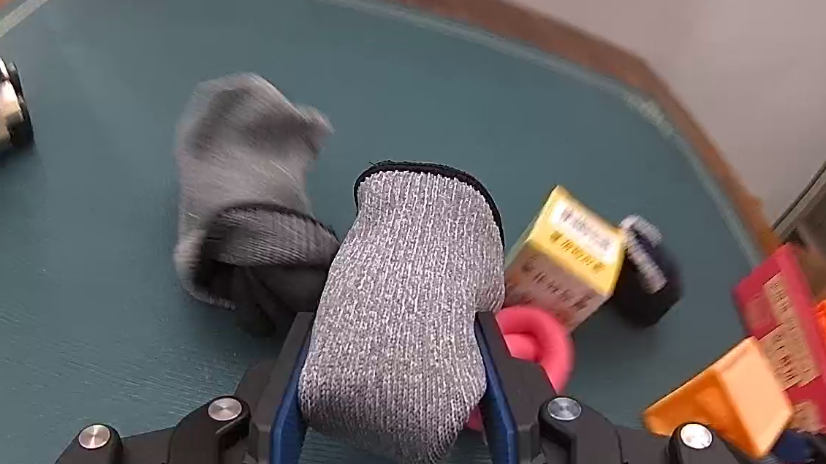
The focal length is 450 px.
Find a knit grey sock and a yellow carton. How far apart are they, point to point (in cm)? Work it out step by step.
Knit grey sock: at (394, 373), depth ≈ 8.8 cm
Yellow carton: at (564, 264), depth ≈ 17.6 cm
Offset across the image ≈ 7.1 cm
Depth offset = 17.6 - 8.8 = 8.8 cm
Straight-line distance = √(offset across the image² + depth offset²) = √(7.1² + 8.8²) = 11.3 cm
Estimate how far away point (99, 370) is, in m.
0.135
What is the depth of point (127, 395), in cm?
13.4
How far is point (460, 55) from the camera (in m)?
0.415
